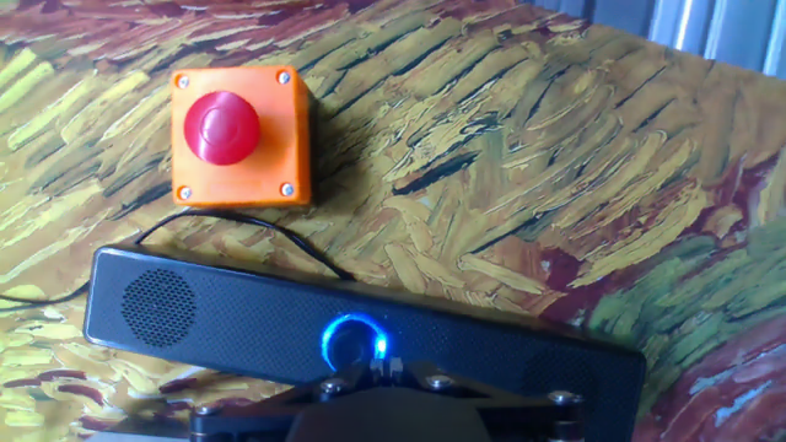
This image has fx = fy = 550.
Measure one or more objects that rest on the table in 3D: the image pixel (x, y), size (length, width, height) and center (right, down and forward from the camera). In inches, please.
1. orange emergency stop button: [241, 136]; [3.0, 3.0, 3.4]; [-3.4, -1.9, 13.2] in

